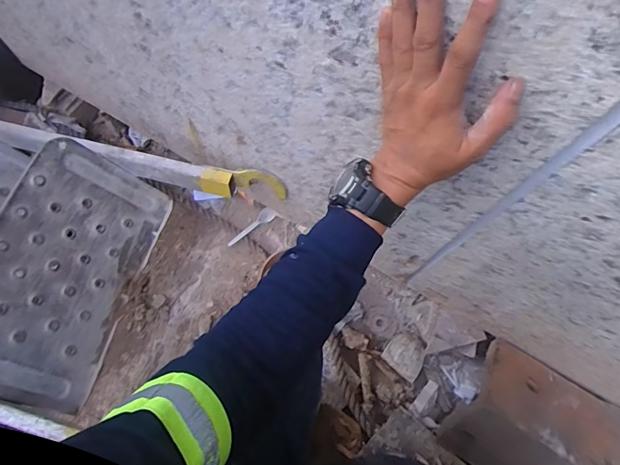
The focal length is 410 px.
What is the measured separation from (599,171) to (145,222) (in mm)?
686

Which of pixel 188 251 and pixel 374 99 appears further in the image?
pixel 188 251

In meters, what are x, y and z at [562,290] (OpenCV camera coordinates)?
(0.313, 0.072, 0.541)

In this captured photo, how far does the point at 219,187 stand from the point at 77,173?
25.4 centimetres

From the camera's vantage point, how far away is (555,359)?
0.753 metres

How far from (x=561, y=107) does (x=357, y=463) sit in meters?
0.353

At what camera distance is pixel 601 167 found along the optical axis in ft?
1.157

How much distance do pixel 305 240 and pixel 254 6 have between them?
230 millimetres

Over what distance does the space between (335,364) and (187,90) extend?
0.574 meters

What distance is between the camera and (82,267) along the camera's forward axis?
0.686m

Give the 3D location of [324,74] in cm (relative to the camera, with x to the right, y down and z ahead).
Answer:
(1.4, -16.1, 42.6)

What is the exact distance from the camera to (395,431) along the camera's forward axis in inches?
30.36

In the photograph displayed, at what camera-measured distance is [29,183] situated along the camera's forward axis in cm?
63.3

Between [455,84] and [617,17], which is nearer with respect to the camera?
[617,17]

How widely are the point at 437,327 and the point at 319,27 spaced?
2.009 ft

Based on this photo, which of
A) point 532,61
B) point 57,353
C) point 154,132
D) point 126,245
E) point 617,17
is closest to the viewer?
point 617,17

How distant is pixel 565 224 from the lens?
1.422 feet

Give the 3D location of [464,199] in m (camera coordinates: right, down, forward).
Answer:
(0.174, -0.037, 0.486)

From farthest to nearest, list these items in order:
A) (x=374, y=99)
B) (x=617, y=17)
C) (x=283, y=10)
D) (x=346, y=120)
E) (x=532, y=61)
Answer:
(x=346, y=120) > (x=374, y=99) > (x=283, y=10) > (x=532, y=61) > (x=617, y=17)

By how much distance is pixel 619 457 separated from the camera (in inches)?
27.26

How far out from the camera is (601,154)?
0.343 metres

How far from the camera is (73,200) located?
678 mm

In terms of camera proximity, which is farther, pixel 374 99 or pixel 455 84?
pixel 374 99
